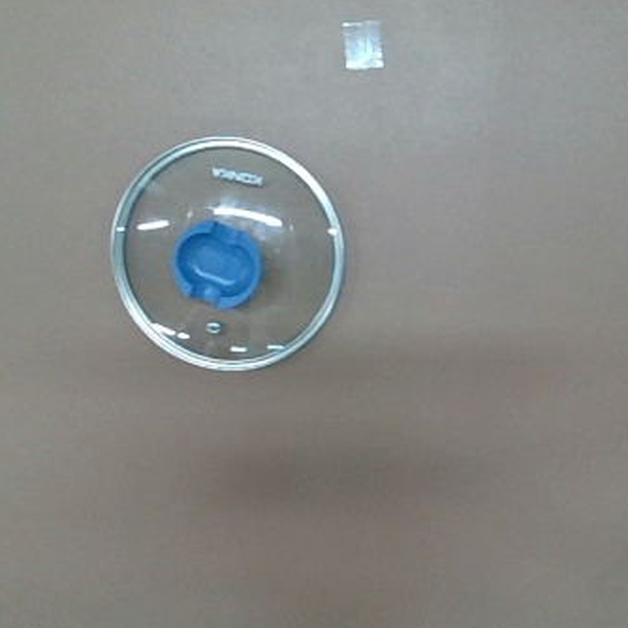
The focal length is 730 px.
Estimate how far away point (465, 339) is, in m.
0.55
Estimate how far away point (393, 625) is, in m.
0.61
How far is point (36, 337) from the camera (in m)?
0.56
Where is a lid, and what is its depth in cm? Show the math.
Pixel: (230, 254)
Endpoints: (111, 253), (343, 253)
Size in the image = 343 - 111 = 232 px
Physical size ~ 17.2 cm
Depth = focal length * physical size / size in the image = 730 * 17.2 / 232 = 54.1 cm
